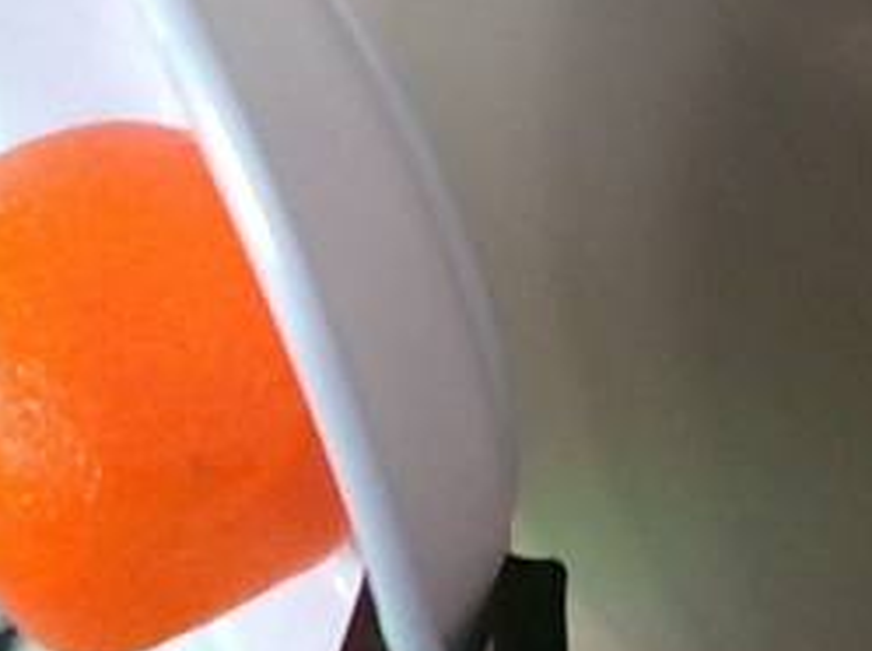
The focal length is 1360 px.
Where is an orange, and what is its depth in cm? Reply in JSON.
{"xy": [117, 435], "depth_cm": 15.0}
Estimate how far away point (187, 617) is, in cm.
16.0
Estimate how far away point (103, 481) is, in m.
0.15
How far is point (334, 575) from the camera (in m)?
0.21
